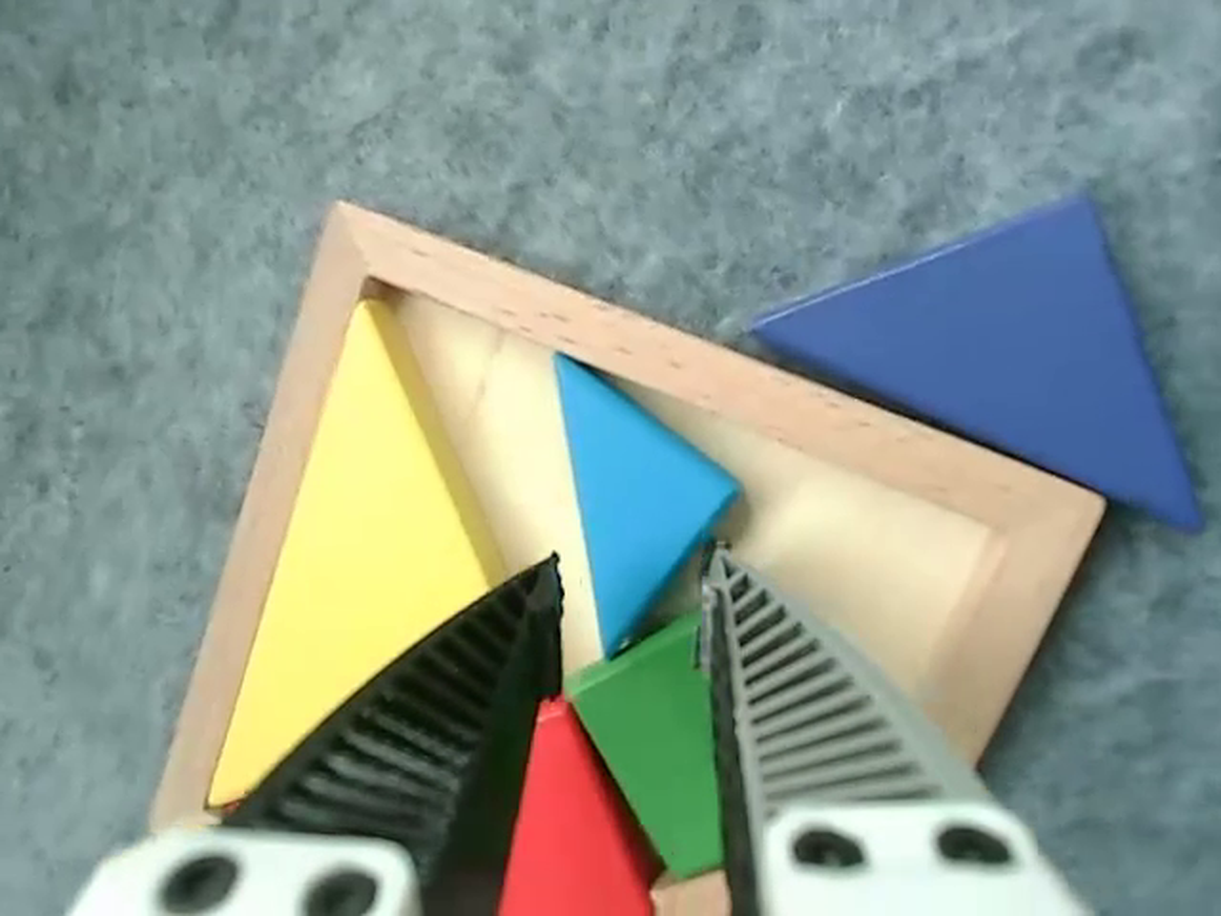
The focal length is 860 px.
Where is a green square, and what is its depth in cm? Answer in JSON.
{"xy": [659, 733], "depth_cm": 13.2}
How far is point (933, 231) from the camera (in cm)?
12.5
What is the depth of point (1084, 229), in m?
0.112
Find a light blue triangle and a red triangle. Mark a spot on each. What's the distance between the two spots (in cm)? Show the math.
Light blue triangle: pixel (630, 487), depth ≈ 12.8 cm
Red triangle: pixel (575, 823), depth ≈ 13.7 cm
Difference across the image ≈ 5.4 cm
Depth difference = 13.7 - 12.8 = 0.9 cm
Distance = √(difference across the image² + depth difference²) = √(5.4² + 0.9²) = 5.5 cm
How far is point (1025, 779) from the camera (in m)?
0.130
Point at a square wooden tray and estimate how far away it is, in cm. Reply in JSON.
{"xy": [859, 430], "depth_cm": 12.1}
